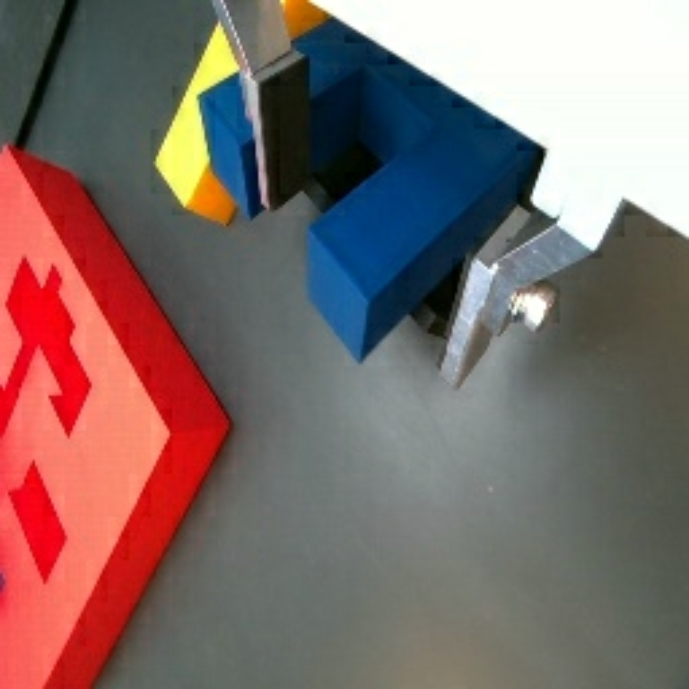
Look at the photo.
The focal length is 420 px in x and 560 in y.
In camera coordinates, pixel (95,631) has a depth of 27.9 cm.
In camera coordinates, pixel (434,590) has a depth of 21.3 cm.
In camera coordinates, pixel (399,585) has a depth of 22.1 cm.
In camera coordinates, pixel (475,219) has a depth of 16.4 cm.
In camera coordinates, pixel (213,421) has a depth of 26.0 cm.
